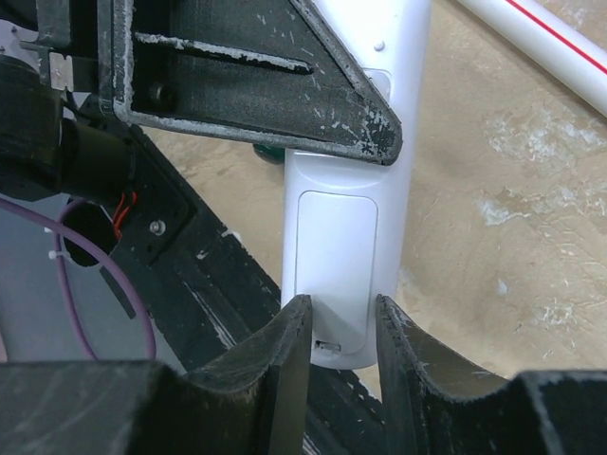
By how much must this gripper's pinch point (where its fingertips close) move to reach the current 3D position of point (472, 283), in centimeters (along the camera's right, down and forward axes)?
(9.1, 0.7, 10.0)

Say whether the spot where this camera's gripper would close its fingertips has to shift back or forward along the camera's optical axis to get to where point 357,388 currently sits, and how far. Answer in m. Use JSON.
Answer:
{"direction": "forward", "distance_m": 0.128}

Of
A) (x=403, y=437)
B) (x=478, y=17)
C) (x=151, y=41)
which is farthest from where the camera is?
(x=478, y=17)

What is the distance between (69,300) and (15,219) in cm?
13.9

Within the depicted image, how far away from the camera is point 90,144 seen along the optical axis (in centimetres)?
36.1

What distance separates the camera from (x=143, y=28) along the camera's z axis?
118mm

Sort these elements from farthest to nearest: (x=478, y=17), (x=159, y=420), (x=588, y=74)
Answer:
(x=478, y=17) → (x=588, y=74) → (x=159, y=420)

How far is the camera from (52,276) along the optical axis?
44.7cm

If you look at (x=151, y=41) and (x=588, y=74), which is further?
(x=588, y=74)

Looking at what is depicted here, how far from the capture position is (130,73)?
4.66 inches

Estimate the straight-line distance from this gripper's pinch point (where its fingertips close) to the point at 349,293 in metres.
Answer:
0.006

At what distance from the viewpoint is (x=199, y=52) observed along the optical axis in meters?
0.12

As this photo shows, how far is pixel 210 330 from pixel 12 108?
20.6 cm

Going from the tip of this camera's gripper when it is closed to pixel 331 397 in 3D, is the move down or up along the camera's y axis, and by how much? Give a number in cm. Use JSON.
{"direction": "down", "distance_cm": 9.0}

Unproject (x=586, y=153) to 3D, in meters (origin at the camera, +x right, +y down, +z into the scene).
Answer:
(0.167, -0.044, 0.225)

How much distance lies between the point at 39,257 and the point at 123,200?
0.456 feet

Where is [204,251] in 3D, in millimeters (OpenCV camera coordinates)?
(-82, 20, 358)

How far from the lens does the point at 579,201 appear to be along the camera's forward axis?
0.22 metres

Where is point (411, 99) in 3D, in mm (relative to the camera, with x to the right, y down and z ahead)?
(34, -40, 126)

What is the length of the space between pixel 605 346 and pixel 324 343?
0.557 ft

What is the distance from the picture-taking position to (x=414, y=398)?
0.06m

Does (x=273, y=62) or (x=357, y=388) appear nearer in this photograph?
(x=273, y=62)

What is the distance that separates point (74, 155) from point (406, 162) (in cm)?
30.7

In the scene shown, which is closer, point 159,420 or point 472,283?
point 159,420

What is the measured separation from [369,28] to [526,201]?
17.1 cm

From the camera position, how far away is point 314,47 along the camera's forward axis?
0.387 feet

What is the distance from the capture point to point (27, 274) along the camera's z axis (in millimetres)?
468
